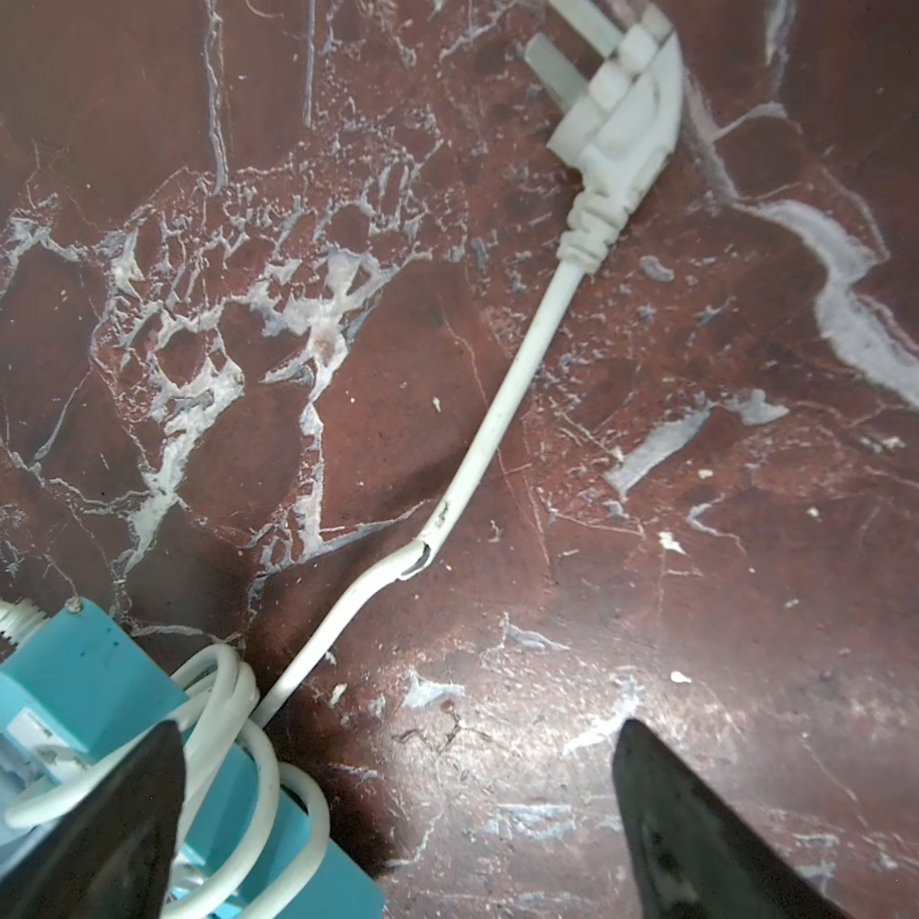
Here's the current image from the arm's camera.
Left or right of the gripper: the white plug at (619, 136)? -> right
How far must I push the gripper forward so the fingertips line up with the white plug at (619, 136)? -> approx. 3.7 in
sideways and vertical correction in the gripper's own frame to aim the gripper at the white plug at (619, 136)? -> right 2.3 in, up 3.8 in
